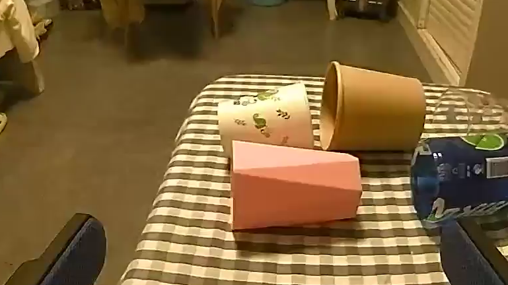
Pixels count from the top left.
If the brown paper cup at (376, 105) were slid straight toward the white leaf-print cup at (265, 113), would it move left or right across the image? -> left
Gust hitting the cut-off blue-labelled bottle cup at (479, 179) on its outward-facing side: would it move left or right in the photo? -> left
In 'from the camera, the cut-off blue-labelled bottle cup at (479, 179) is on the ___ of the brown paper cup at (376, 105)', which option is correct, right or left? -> right
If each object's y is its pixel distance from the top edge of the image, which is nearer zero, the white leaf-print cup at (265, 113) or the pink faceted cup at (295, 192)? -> the white leaf-print cup
